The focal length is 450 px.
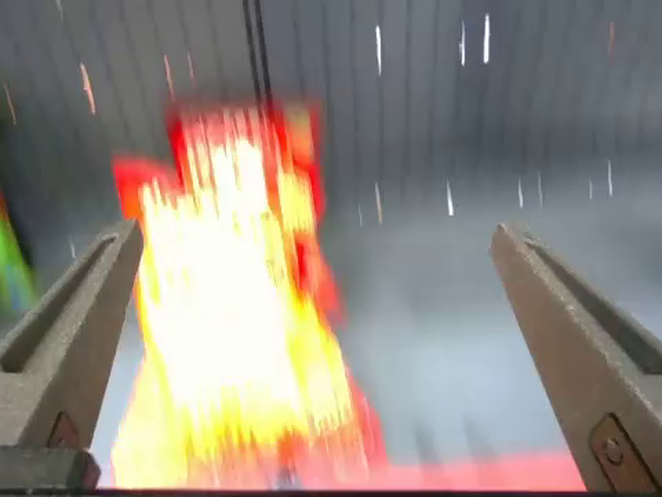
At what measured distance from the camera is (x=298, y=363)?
23.5 cm

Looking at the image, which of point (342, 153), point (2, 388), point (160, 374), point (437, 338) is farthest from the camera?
point (342, 153)

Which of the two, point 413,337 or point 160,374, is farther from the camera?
point 413,337

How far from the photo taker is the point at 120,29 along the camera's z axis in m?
0.355

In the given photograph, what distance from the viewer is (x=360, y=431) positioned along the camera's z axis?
256mm

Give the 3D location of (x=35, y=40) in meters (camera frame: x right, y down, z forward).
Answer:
(-0.241, -0.169, 0.350)

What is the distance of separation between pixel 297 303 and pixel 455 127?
0.886 feet

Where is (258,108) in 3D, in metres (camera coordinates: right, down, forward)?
(-0.064, -0.123, 0.400)

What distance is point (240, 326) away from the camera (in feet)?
0.760

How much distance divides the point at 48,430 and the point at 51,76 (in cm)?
39.3

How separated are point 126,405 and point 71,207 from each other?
0.753ft

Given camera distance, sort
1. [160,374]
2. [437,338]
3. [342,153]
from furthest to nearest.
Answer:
[342,153] > [437,338] > [160,374]

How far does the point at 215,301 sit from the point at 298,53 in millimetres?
244

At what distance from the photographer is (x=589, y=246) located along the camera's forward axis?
41.0 cm

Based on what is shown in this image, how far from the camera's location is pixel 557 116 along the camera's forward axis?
45.4 centimetres

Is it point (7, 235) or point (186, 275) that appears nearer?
point (186, 275)

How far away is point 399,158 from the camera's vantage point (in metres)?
0.444

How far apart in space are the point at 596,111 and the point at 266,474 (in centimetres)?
43.7

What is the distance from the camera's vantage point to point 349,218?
1.512 ft

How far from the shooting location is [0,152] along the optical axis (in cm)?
38.6

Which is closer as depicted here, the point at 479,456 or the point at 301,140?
the point at 479,456

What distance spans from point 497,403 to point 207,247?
0.191 meters

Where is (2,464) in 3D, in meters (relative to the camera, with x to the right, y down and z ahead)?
(-0.043, 0.029, 0.056)
